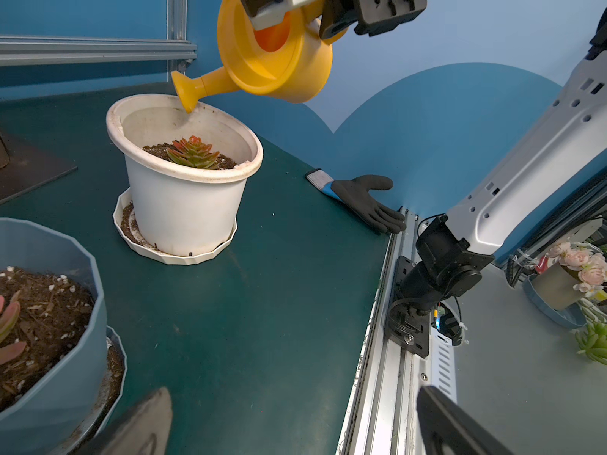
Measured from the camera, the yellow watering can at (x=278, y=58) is 26 centimetres away.
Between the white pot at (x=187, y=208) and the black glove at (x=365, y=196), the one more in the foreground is the white pot.
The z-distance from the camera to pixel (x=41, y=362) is 15 centimetres.
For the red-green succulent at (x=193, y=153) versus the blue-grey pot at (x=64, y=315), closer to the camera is the blue-grey pot.
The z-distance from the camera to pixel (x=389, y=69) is 56 centimetres.
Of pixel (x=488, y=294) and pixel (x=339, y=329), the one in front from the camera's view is pixel (x=339, y=329).
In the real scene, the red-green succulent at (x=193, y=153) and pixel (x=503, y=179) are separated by 36 centimetres, point to point.
